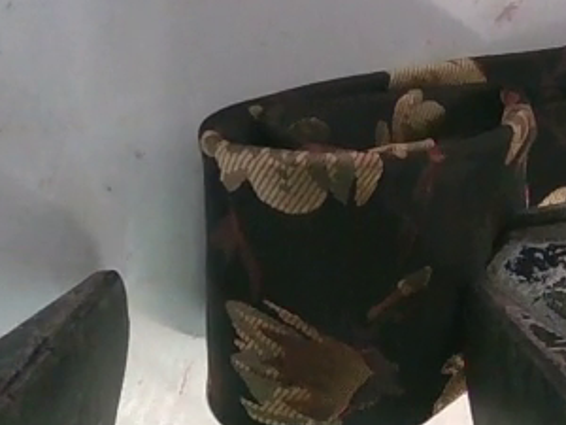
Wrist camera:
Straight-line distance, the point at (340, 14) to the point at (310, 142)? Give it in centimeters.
3.1 centimeters.
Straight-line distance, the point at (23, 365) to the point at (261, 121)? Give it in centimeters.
7.1 centimeters.
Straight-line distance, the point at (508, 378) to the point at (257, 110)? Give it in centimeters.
7.1 centimeters.
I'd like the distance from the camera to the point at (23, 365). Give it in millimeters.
101 millimeters.
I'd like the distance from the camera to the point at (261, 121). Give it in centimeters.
15.5 centimeters.
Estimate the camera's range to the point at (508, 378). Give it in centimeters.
11.6 centimeters.
